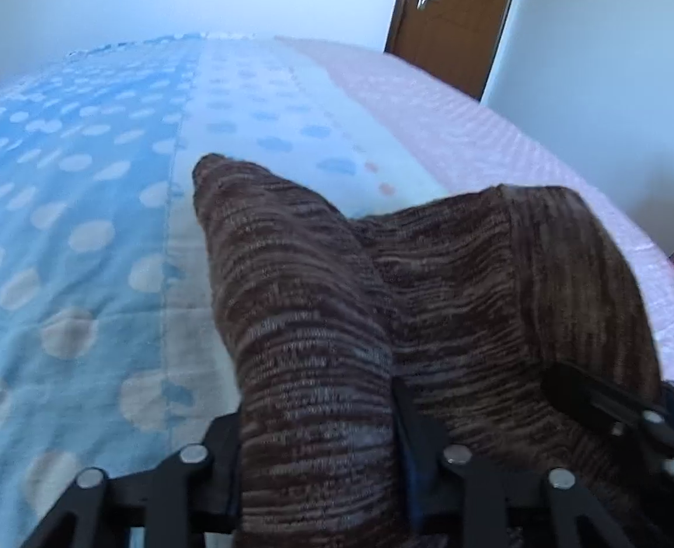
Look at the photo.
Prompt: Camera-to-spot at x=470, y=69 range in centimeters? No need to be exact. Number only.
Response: 215

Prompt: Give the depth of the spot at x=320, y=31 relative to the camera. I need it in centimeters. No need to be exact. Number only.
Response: 176

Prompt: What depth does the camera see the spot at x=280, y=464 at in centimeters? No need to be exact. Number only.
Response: 7

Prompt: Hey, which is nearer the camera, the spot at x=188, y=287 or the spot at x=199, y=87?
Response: spot at x=188, y=287

